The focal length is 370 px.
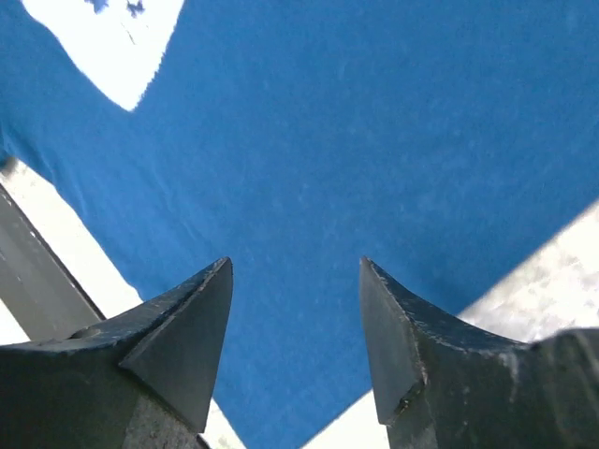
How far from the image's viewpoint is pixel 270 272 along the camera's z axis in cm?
25.0

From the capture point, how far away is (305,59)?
0.217 metres

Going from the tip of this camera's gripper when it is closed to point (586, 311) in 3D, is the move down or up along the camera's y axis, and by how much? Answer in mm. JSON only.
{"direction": "down", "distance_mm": 24}

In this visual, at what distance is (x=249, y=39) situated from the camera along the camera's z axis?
0.764 feet

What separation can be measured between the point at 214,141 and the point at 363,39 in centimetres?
11.9

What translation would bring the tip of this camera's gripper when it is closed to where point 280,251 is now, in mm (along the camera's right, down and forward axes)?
(-12, 0, 95)

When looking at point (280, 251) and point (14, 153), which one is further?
point (14, 153)

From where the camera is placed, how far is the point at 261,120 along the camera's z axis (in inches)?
9.32

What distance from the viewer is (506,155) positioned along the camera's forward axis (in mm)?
177

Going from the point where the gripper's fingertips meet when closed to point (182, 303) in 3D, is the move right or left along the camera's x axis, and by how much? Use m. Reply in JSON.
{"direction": "left", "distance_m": 0.028}

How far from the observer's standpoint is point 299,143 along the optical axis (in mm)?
227

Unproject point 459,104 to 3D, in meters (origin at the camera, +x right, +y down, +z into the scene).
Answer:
(0.076, -0.059, 0.183)

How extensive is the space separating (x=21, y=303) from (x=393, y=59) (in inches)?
18.38

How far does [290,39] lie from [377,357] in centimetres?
18.9

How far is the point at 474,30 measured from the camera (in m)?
0.175

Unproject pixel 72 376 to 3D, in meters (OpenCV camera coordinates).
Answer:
(-0.033, 0.021, 0.051)

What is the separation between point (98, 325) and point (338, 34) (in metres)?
0.190

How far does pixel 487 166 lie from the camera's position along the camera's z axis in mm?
181

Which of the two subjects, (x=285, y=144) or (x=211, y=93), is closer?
(x=285, y=144)

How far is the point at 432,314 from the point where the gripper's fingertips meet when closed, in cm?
7.0

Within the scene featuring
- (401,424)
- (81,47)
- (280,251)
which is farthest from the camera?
(81,47)

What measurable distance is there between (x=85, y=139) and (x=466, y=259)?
32.1cm

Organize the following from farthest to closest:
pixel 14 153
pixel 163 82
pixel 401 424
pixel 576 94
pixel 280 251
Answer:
pixel 14 153 > pixel 163 82 > pixel 280 251 > pixel 576 94 > pixel 401 424

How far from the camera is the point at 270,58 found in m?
0.228

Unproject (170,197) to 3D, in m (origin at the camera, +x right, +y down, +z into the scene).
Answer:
(-0.105, -0.019, 0.283)

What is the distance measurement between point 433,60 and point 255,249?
157 mm
